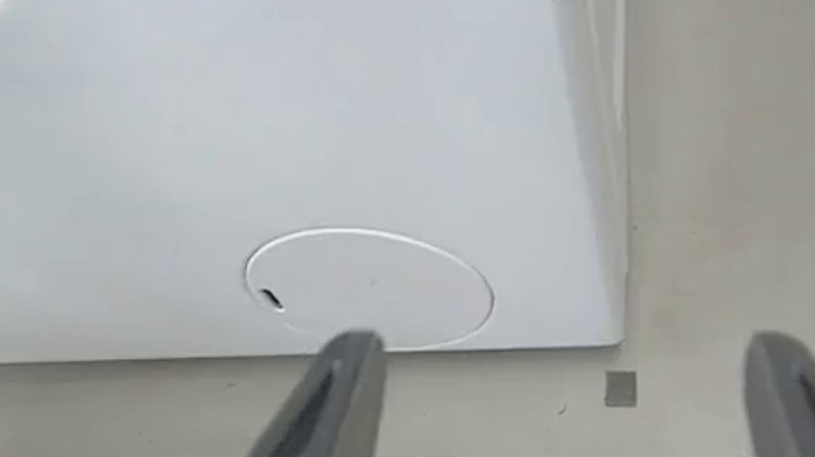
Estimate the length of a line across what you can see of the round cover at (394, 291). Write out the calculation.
Actual size: about 11.2 cm
Endpoints: (246, 267), (493, 308)
Size in pixels = sqrt((493 - 246)^2 + (308 - 267)^2) = 250 px
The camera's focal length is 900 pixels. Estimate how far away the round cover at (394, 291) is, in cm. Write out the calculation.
Depth = focal length * actual size / size in pixels = 900 * 11.2 / 250 = 40.3 cm
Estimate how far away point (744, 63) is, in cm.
57.9
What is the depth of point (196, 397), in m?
0.51
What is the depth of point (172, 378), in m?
0.52
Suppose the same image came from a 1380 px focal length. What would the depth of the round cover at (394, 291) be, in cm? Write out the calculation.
Depth = focal length * actual size / size in pixels = 1380 * 11.2 / 250 = 61.8 cm
